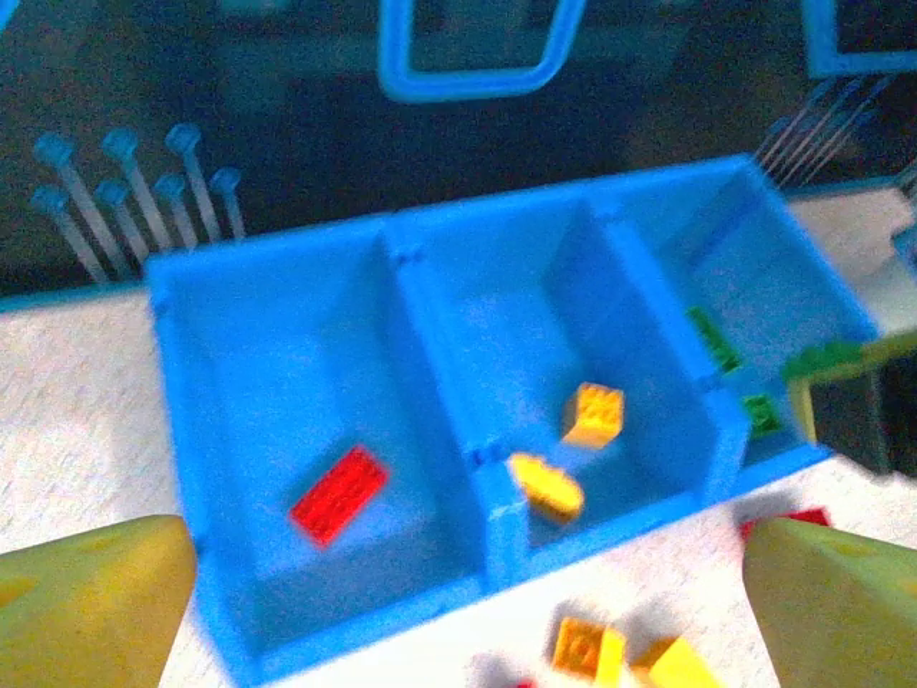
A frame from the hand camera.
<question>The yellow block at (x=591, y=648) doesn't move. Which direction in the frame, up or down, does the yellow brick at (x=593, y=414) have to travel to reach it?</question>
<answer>down</answer>
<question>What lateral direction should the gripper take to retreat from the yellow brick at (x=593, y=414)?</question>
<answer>left</answer>
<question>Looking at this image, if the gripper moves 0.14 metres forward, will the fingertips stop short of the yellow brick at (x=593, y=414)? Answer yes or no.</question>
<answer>yes</answer>
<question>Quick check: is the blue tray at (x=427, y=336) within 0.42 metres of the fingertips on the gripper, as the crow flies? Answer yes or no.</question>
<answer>yes</answer>
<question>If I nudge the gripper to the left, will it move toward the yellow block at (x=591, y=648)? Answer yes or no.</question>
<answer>no</answer>
